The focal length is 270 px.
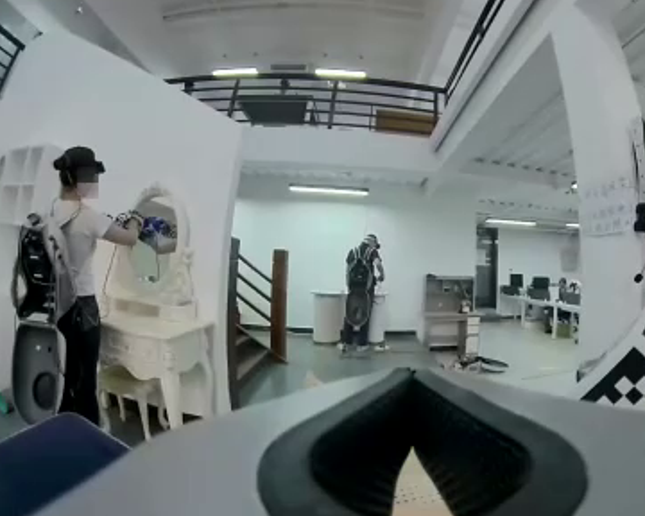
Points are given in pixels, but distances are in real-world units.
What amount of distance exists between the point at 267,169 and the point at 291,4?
3.540 metres

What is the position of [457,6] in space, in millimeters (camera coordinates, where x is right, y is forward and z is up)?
(1624, 2598, 3627)

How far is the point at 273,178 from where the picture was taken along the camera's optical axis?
4.592m

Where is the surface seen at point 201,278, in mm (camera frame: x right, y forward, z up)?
(-782, 1792, -134)

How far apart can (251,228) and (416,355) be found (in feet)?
10.590

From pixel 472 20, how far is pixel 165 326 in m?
5.266

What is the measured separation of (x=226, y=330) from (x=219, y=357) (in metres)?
0.182

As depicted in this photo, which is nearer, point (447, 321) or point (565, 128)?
point (565, 128)

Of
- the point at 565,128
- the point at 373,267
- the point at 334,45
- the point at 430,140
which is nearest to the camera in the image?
the point at 565,128

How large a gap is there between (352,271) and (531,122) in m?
2.739

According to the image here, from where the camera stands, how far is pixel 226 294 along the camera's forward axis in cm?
185.8

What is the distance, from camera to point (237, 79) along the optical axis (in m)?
3.449

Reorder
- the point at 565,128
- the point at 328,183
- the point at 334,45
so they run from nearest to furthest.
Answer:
the point at 565,128 → the point at 328,183 → the point at 334,45

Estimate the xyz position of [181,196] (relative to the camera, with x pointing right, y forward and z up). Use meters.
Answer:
(-0.952, 1.808, 0.392)

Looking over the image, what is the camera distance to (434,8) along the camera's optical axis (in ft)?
10.980

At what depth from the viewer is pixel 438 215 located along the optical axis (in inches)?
167.79

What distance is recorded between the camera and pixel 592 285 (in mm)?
667

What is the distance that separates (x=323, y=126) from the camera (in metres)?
3.679

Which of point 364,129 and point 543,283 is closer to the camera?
point 364,129

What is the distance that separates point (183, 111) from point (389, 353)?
11.299 ft

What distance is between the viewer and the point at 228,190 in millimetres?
1792

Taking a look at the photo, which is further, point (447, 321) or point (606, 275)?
point (447, 321)

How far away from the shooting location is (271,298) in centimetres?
326.2
